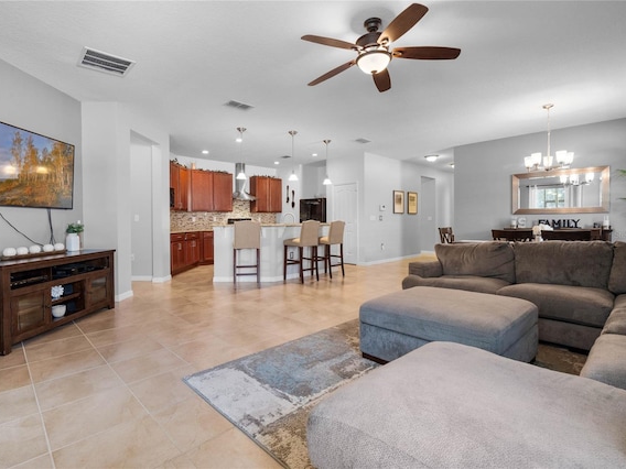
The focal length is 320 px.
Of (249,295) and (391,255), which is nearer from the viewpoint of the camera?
(249,295)

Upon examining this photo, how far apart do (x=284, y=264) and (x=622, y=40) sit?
4829mm

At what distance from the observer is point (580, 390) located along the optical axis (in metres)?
1.16

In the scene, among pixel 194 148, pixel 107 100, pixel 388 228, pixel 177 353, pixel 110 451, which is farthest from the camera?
pixel 388 228

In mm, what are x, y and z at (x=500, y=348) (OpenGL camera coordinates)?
(1109, -676, -1965)

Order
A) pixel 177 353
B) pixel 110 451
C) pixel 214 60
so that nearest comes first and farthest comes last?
pixel 110 451
pixel 177 353
pixel 214 60

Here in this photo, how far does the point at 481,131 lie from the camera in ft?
19.9

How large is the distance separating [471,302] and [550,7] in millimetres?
2392

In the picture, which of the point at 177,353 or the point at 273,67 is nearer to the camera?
the point at 177,353

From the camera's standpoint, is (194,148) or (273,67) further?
(194,148)

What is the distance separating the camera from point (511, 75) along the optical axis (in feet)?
12.4

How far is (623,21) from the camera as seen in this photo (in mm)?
2809

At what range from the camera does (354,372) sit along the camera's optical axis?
90.2 inches

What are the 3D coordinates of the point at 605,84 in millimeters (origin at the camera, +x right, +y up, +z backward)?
(3541, 1824, -4074)

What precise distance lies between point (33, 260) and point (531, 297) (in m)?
4.45

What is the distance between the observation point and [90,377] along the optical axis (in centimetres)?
220

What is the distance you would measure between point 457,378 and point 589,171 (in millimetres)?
6303

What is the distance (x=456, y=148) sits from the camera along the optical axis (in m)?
7.24

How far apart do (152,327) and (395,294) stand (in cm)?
240

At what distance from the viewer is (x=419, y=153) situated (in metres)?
8.01

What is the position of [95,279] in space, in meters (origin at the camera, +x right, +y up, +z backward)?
(-2.51, -0.51, -3.64)

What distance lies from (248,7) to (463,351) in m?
2.74

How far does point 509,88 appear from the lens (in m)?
4.15
